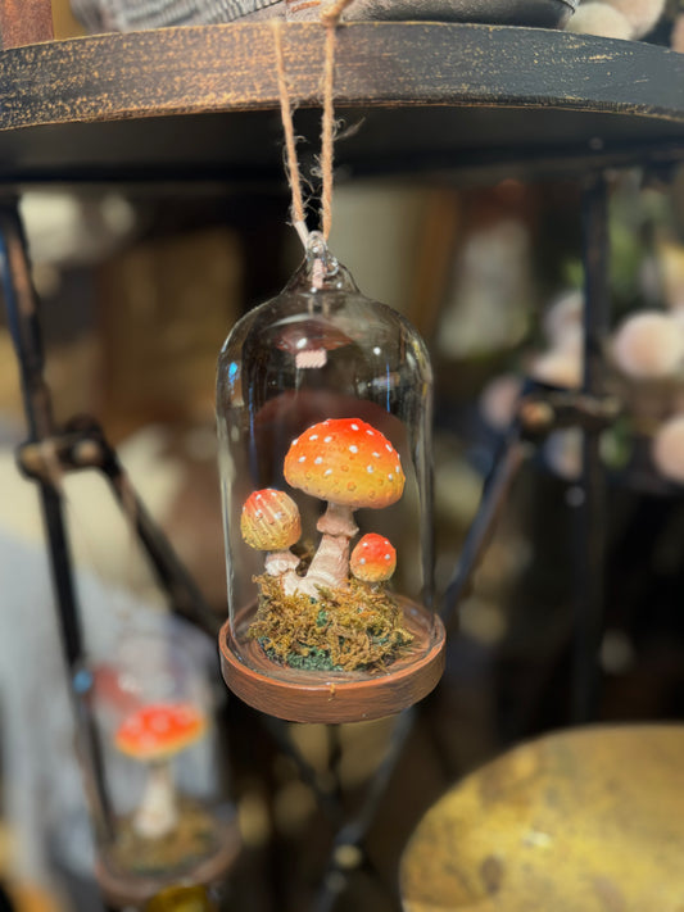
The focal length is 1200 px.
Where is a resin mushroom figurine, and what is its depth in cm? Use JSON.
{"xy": [343, 486], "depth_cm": 30.4}
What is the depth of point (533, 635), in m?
0.618
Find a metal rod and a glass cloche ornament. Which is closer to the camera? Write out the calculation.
Metal rod: pixel (590, 459), depth: about 43.9 cm
Glass cloche ornament: pixel (329, 503), depth: about 32.2 cm
Depths: 32.2 < 43.9
Closer: glass cloche ornament
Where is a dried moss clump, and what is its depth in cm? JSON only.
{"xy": [329, 626], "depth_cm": 31.2}
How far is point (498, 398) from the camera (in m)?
0.559
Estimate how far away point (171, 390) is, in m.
0.563
